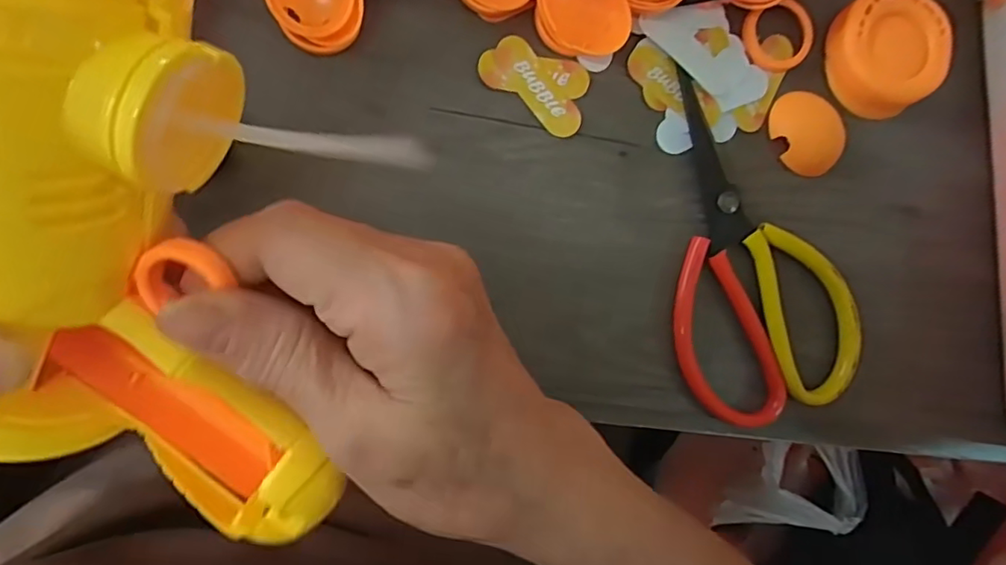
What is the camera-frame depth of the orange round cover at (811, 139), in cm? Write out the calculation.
Edge pixels: (806, 91), (806, 177)
Physical size across the view ≈ 4.2 cm
Size in the image = 177 − 91 = 86 px
Focal length ≈ 600 px
Distance = focal length × physical size / size in the image = 600 × 4.2 / 86 = 29.3 cm
